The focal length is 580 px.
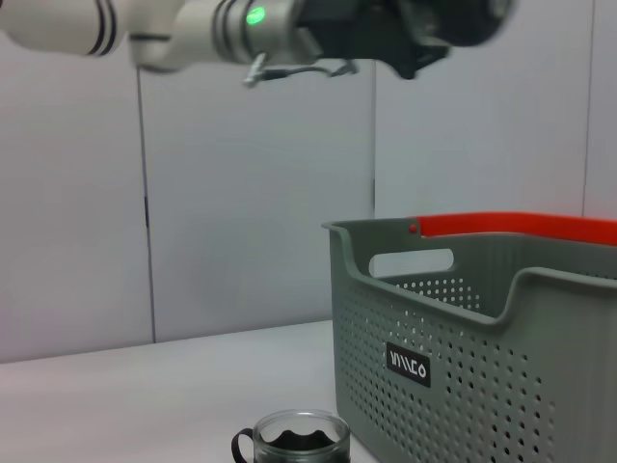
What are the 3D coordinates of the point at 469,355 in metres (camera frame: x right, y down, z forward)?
(0.099, 0.079, 0.377)

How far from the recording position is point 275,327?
93.9cm

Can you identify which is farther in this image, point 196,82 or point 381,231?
point 196,82

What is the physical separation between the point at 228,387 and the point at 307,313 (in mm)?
287

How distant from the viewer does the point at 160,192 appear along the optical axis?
0.869m

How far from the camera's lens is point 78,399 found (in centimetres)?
67.2

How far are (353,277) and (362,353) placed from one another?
0.228 ft

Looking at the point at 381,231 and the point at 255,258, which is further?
the point at 255,258

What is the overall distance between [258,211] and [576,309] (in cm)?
65.8

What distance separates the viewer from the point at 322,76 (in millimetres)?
921

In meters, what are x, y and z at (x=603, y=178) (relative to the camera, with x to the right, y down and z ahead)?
(0.288, -0.054, 0.589)

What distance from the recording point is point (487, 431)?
0.369 metres

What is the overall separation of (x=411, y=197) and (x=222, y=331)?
359 mm

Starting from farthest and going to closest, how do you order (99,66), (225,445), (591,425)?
(99,66) → (225,445) → (591,425)

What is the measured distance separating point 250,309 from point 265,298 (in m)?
0.030

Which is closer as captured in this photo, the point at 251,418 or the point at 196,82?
the point at 251,418

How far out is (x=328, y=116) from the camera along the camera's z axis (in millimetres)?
933

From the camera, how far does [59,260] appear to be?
834mm

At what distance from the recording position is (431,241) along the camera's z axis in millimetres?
648

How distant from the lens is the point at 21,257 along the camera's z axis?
0.815m

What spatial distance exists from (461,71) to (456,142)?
0.091 m

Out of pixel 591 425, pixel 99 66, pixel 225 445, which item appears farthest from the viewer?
pixel 99 66

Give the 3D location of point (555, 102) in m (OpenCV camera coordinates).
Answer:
(0.261, -0.141, 0.639)
